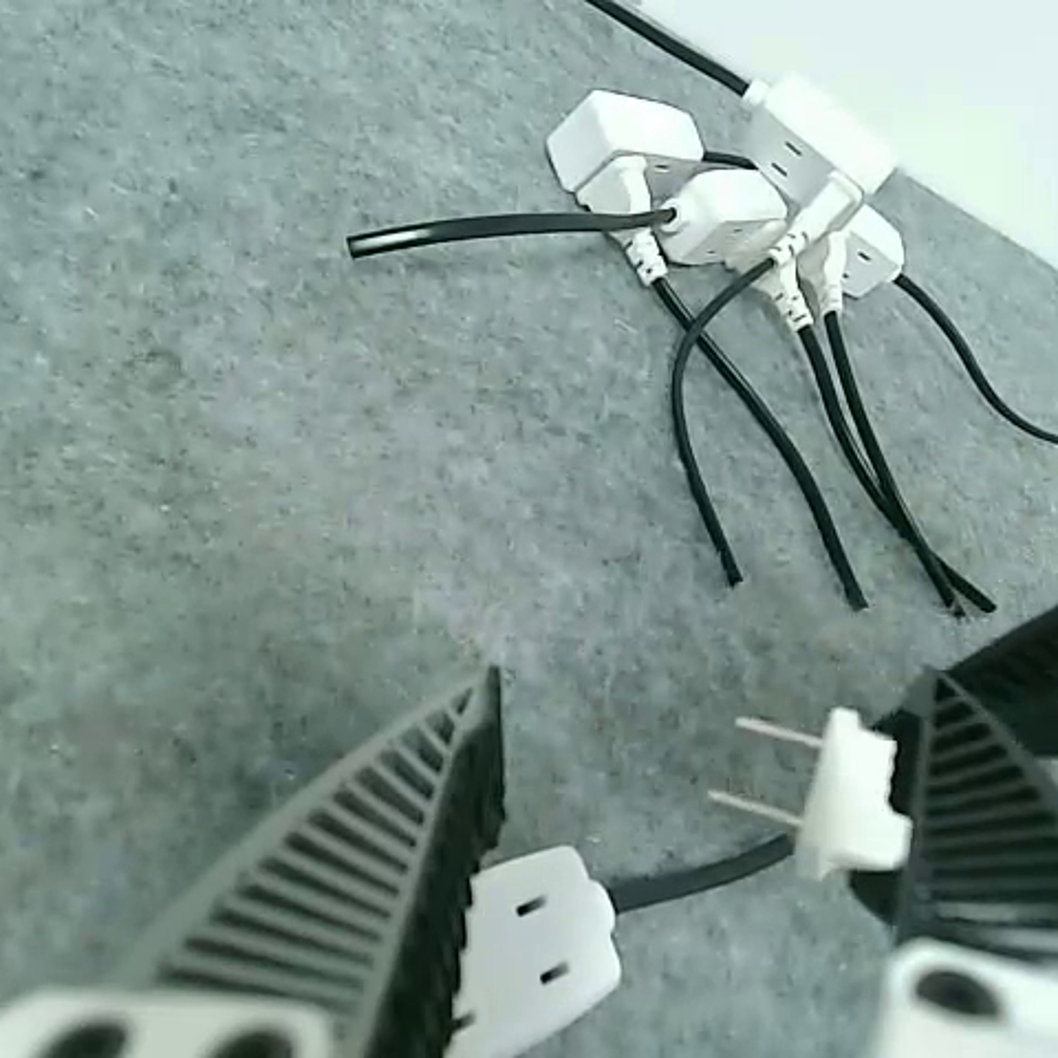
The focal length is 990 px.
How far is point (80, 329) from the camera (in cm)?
20.5
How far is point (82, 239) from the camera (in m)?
0.216
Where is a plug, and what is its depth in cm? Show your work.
Position in the image: (730, 210)
Edges: (722, 170), (722, 261)
Size in pixels = 261 - 170 = 91 px
Actual size ~ 3.2 cm
Depth = focal length * actual size / size in pixels = 990 * 3.2 / 91 = 34.8 cm
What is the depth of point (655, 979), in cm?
21.2
